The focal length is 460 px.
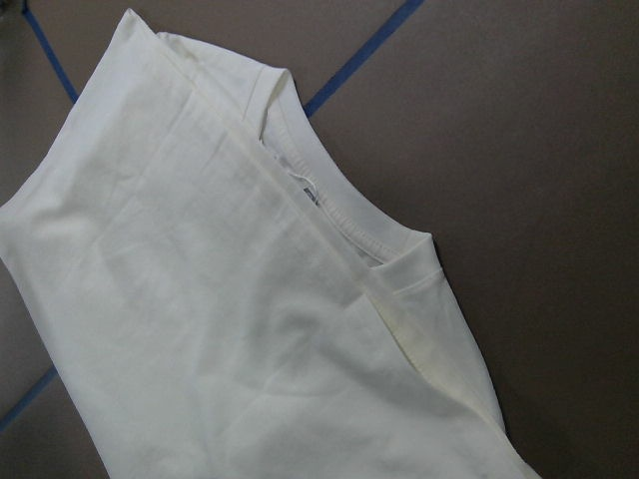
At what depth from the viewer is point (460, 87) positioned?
28.9 cm

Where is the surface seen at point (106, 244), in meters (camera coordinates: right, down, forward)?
(-0.199, 0.006, 0.429)

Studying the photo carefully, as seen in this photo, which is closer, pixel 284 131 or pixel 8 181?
pixel 284 131

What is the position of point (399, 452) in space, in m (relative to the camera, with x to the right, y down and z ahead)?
(0.051, 0.137, 0.295)

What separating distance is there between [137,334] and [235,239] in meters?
0.13

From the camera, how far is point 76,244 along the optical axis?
1.474 ft

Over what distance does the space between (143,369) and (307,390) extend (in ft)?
0.53

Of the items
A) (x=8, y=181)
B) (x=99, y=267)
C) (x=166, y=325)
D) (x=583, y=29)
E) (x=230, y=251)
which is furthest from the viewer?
(x=8, y=181)

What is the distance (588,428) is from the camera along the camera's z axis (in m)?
0.25

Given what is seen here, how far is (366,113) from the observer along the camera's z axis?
0.32 meters

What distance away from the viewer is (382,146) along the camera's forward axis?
31.0 centimetres

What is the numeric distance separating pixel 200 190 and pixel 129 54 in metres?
0.16

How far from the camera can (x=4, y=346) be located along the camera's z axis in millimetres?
496

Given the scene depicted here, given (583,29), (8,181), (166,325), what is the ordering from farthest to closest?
(8,181), (166,325), (583,29)

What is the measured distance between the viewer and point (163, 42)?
408 mm

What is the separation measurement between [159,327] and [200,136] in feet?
0.54

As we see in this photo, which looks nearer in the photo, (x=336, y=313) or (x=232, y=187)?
(x=336, y=313)

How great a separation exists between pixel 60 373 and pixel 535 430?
1.381 ft

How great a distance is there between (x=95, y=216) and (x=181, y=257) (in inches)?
4.66

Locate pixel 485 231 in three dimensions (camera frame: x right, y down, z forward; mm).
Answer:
(99, -4, 278)

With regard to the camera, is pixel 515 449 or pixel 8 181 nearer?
pixel 515 449

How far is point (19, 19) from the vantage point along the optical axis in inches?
20.13

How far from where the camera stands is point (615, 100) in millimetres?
252
